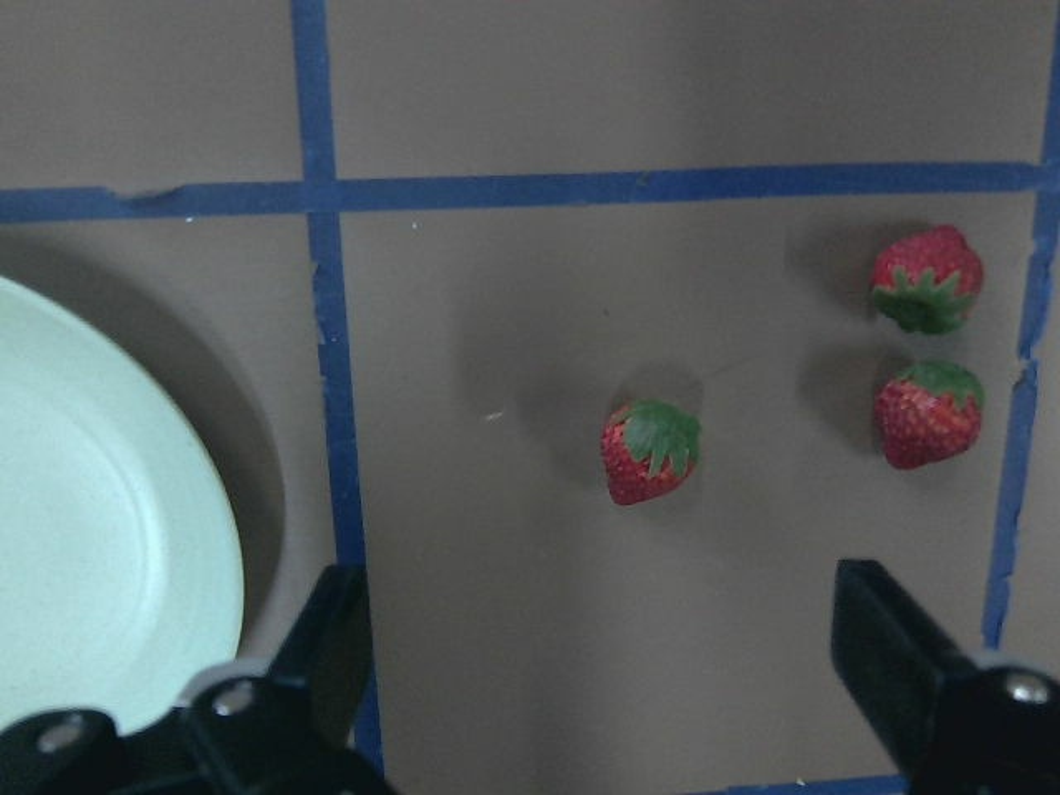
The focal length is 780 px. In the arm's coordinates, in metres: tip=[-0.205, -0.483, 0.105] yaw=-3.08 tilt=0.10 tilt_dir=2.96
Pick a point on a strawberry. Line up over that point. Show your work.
Strawberry: pixel (650, 443)
Where the gripper would land: (552, 438)
Error right in the image ≈ 0.027 m
Error up in the image ≈ 0.005 m
Image right, in the arm's axes = (cos(yaw), sin(yaw)) = (cos(-3.08), sin(-3.08)) = (-0.998, -0.062)
Image up, in the arm's axes = (-sin(yaw), cos(yaw)) = (0.062, -0.998)
Move = error right × image right + error up × image up = 0.027 × (-0.998, -0.062) + 0.005 × (0.062, -0.998) = (-0.027, -0.007) m
New position = tip + move = (-0.205, -0.483) + (-0.027, -0.007) = (-0.232, -0.490) m
Length of the move = √((-0.027)² + (-0.007)²) = 0.028 m
Lined up before the move (within 0.02 m)? 0.028 ≥ 0.02, so no
